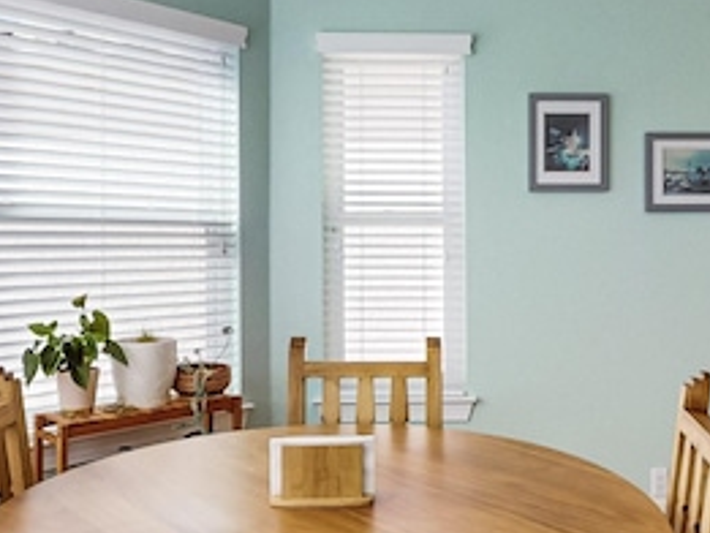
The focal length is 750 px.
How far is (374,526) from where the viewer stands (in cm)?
134

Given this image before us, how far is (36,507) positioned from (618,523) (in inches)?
42.3

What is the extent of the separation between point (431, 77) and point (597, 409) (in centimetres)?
158

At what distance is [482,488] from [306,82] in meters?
2.04

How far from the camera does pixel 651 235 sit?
10.5 feet

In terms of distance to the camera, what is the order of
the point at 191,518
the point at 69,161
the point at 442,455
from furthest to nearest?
the point at 69,161, the point at 442,455, the point at 191,518

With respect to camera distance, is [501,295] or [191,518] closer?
[191,518]

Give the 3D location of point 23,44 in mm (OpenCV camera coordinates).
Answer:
(-1083, -728, 2434)

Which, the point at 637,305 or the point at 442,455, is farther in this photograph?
the point at 637,305

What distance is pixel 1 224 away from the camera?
2.41 meters

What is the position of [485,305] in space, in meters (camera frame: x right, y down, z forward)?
(0.56, 0.16, 3.18)

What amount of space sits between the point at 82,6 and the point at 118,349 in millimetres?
1154

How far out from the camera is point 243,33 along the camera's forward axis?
2.95 meters

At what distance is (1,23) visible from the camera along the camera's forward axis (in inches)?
93.9

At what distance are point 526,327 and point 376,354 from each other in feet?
2.12

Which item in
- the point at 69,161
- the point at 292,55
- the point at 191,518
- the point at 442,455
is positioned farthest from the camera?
the point at 292,55

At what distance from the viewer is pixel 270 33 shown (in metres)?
3.11

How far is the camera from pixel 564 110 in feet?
10.3

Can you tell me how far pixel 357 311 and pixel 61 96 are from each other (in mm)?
1431

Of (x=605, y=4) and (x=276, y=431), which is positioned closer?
(x=276, y=431)

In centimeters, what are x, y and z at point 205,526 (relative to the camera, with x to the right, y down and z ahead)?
(-26, 46, 134)

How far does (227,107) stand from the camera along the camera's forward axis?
2.99 m

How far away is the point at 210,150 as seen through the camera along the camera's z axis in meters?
2.97
